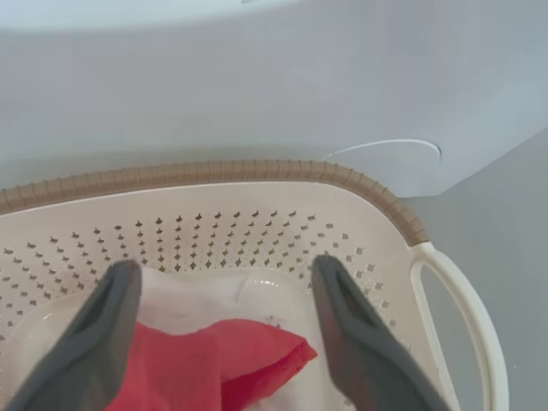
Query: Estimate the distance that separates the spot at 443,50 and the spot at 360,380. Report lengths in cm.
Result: Approx. 19 centimetres
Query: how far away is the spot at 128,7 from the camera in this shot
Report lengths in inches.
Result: Approx. 6 inches
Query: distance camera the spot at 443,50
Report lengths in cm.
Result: Approx. 22 centimetres
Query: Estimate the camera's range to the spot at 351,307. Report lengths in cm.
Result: Approx. 9 centimetres
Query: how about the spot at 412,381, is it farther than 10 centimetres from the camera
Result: Nope
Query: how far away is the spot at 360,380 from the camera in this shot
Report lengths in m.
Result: Approx. 0.07 metres
